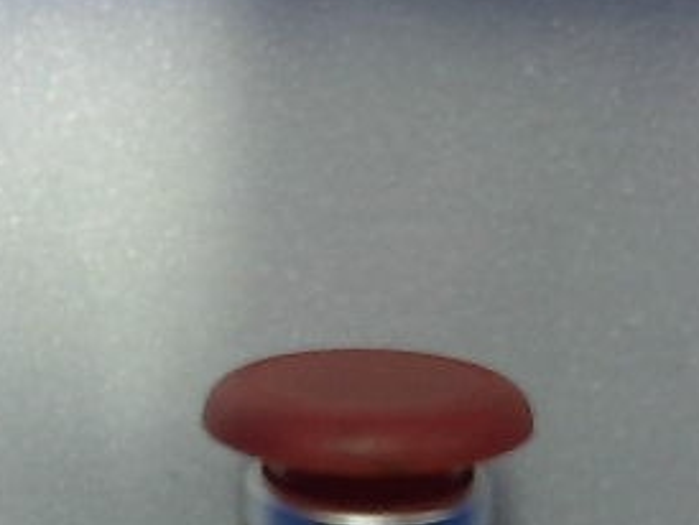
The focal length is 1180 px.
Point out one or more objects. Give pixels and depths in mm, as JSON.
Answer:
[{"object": "red-capped button", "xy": [366, 444], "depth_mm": 131}]

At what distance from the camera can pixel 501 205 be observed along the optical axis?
161mm

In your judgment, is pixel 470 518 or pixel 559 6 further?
pixel 559 6

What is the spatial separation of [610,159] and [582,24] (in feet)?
0.060

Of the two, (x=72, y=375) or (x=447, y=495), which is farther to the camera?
(x=72, y=375)

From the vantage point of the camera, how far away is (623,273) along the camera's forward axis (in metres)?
0.163

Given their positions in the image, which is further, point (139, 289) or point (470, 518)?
point (139, 289)

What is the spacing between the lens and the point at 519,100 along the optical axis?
0.159 m

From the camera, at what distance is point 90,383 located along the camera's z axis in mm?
161

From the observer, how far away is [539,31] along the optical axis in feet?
0.520

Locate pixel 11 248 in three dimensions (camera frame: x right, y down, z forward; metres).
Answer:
(-0.046, -0.002, 0.158)

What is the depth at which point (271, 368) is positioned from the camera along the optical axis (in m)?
0.152

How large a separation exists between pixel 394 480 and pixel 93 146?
0.060 metres

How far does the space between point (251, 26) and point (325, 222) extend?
0.028 metres

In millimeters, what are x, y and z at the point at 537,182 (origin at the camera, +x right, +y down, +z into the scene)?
(25, -11, 161)

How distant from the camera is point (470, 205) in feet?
0.528

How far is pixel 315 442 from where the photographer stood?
0.434ft

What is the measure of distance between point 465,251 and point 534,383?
0.068 feet
